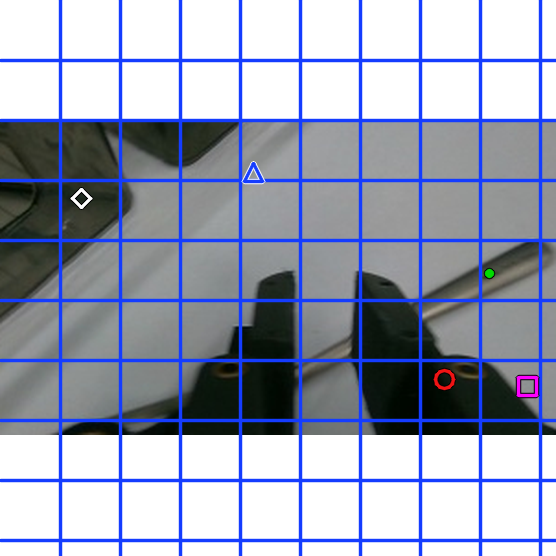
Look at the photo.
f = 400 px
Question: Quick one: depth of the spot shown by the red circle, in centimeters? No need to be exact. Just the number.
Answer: 7

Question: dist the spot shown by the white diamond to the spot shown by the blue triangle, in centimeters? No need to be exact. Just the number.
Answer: 8

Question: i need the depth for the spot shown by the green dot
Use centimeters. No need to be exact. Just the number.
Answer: 16

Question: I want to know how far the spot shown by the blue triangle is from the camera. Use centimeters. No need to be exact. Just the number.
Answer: 19

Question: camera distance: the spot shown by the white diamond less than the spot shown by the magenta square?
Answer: no

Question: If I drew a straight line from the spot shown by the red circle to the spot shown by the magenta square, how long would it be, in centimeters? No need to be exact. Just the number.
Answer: 9

